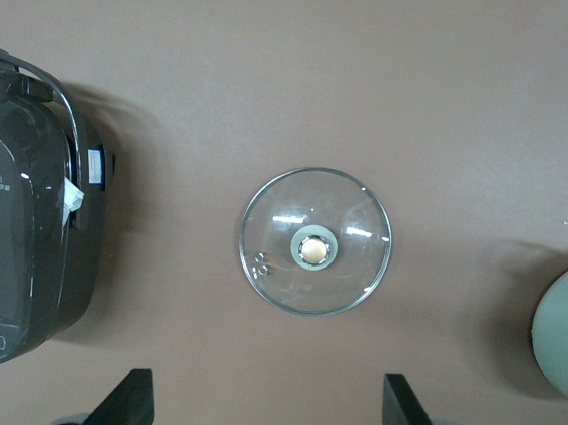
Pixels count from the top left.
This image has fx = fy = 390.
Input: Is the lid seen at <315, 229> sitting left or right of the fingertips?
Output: right
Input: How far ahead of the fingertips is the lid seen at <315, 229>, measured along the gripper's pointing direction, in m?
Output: 0.437 m
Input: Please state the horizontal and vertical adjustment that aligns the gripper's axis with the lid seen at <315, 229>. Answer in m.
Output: 0.044 m to the right / 0.050 m up
